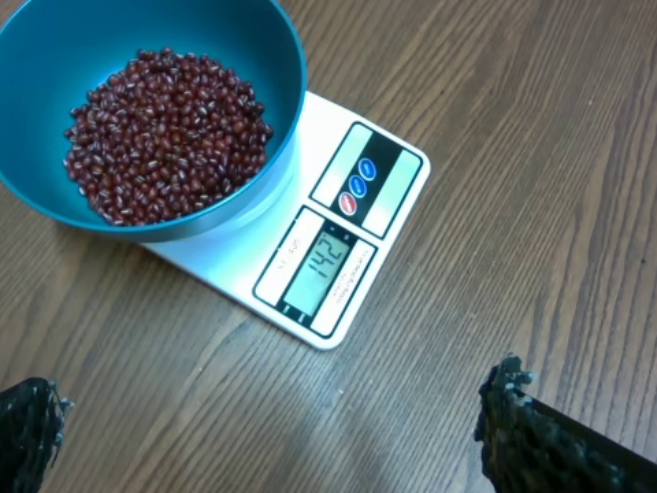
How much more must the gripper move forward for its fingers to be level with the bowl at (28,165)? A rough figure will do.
Approx. 16 centimeters.

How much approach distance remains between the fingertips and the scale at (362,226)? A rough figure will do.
Approx. 19 centimeters.

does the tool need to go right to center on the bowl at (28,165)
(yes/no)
No.

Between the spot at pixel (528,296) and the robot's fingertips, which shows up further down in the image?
The robot's fingertips.

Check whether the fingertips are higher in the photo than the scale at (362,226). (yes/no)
No.

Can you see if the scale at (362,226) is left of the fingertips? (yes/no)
No.

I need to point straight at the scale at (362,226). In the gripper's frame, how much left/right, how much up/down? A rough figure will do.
6 centimeters to the right / 4 centimeters down.

